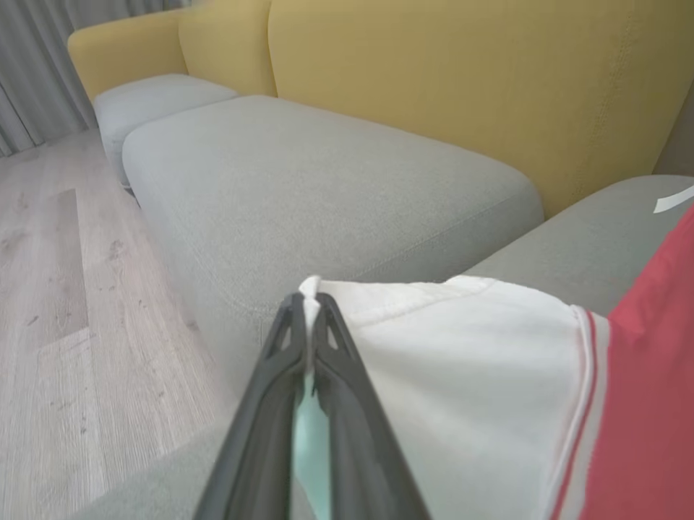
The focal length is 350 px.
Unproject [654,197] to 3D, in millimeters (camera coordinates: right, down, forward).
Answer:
(391, -79, 483)

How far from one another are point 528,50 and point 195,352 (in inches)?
34.22

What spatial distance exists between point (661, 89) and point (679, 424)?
2.042 feet

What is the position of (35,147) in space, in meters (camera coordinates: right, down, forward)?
(-2.357, -0.863, 2.411)

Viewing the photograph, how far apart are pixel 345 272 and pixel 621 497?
1.035 ft

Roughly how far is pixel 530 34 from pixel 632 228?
0.368m

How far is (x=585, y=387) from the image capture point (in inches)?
7.98

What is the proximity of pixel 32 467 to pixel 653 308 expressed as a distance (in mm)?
939

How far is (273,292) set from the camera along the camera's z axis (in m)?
0.417

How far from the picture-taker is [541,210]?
0.643 metres

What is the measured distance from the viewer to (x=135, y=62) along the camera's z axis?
6.484 ft

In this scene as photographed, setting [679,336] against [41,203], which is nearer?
[679,336]

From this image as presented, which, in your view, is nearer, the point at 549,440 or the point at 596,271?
the point at 549,440

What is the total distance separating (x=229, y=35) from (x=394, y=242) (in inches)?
57.30

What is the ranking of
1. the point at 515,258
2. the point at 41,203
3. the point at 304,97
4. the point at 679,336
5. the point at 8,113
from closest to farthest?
the point at 679,336, the point at 515,258, the point at 304,97, the point at 41,203, the point at 8,113

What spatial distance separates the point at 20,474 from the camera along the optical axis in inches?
22.08

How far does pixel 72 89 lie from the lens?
247.0 cm

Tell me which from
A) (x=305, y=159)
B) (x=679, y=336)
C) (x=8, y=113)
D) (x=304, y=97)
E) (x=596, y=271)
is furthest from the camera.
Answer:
(x=8, y=113)

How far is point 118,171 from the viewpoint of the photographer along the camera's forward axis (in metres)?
1.284

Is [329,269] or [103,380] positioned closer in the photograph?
[329,269]

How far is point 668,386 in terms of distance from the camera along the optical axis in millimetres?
218

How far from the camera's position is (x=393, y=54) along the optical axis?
83.1 centimetres

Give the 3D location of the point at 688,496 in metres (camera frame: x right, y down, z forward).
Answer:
(0.176, 0.122, 0.183)
